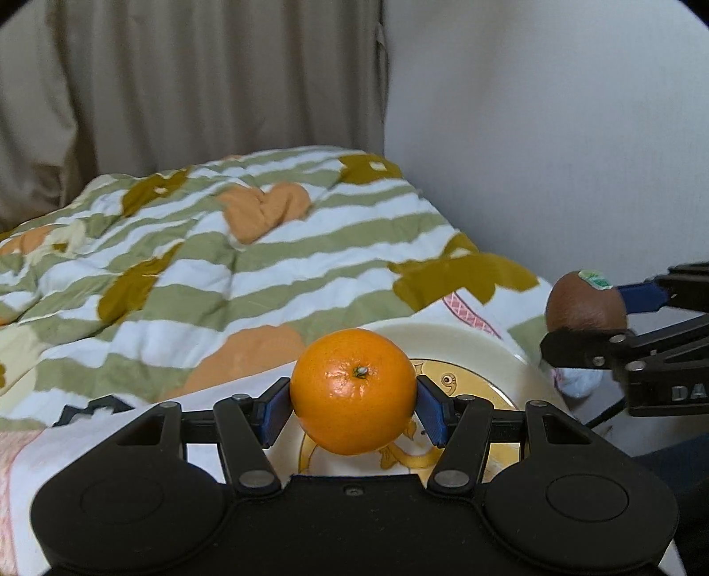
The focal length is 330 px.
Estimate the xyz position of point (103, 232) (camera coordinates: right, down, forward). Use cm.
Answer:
(-67.7, -20.6, 68.4)

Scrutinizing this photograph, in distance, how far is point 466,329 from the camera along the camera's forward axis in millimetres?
234

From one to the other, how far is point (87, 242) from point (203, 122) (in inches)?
23.57

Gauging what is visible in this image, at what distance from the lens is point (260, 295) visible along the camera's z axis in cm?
56.6

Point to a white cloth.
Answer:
[66, 445]

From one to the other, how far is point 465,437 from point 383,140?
1256 millimetres

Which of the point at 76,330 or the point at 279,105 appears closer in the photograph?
the point at 76,330

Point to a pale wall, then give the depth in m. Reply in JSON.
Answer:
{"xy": [554, 133], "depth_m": 0.520}

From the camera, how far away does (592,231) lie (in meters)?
0.521

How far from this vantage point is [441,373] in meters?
0.235

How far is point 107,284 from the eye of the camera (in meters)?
0.533

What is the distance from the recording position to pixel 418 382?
13.5 cm

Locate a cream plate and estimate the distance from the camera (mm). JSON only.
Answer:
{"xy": [465, 341], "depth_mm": 234}

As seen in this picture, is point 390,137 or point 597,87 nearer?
point 597,87

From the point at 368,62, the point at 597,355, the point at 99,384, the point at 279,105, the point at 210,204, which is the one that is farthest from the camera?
the point at 279,105

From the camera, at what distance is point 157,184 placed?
0.846 meters

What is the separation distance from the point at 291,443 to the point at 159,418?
4.56 inches

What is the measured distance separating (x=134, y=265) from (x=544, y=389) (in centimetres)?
73.7

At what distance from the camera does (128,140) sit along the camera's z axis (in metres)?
0.858

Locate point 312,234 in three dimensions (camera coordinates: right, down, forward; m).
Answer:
(-0.089, -0.158, 0.682)
